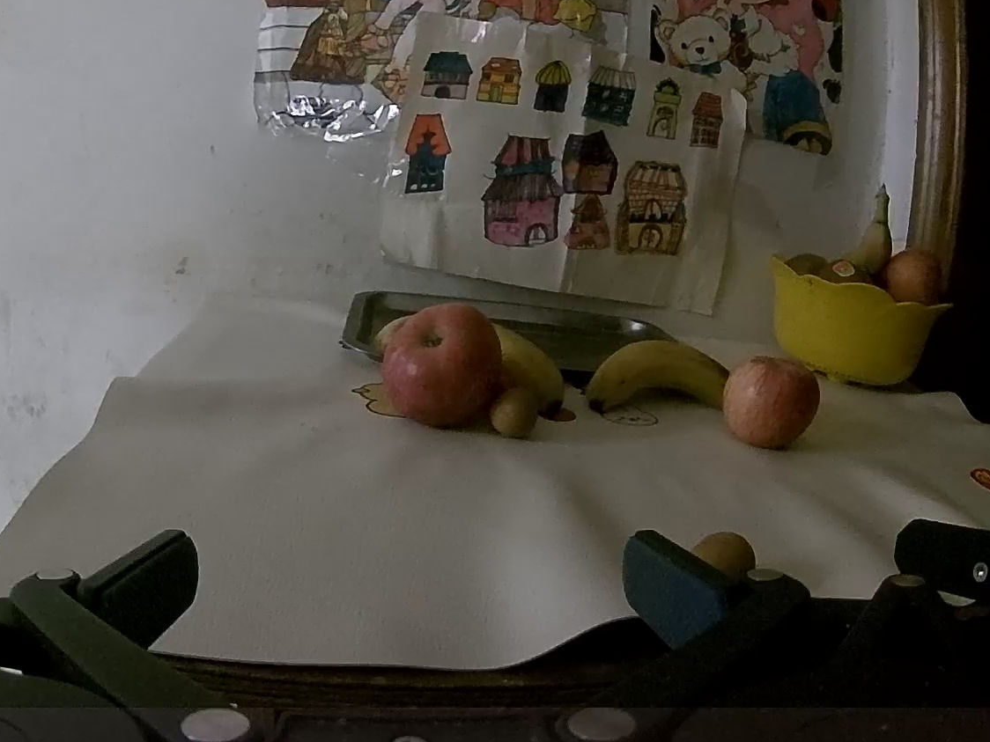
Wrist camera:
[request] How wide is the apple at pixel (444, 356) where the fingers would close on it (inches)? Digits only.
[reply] 2.6
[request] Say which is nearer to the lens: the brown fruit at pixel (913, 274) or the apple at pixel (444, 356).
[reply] apple
